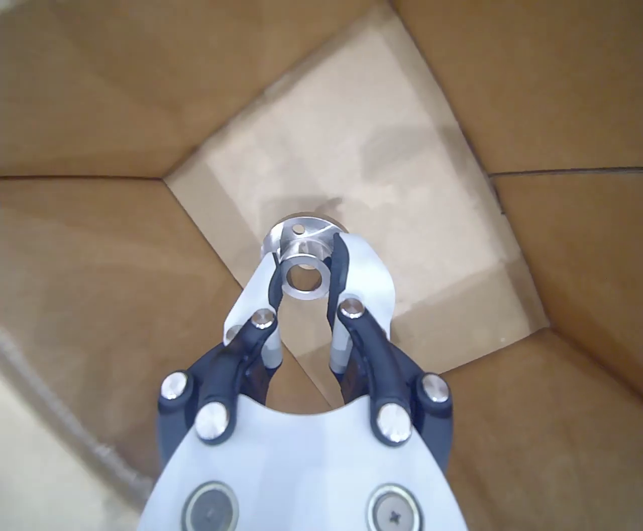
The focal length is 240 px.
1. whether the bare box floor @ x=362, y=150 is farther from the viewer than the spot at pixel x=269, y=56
yes
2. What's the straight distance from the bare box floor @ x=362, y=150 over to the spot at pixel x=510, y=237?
The spot at pixel x=510, y=237 lies at a distance from the bare box floor @ x=362, y=150 of about 13.6 centimetres.
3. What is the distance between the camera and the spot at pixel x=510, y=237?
In camera coordinates, the spot at pixel x=510, y=237 has a depth of 18.1 centimetres.
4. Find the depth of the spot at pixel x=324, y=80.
From the viewpoint of this photo, the spot at pixel x=324, y=80 is 16.7 centimetres away.
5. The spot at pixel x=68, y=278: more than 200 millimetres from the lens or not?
no
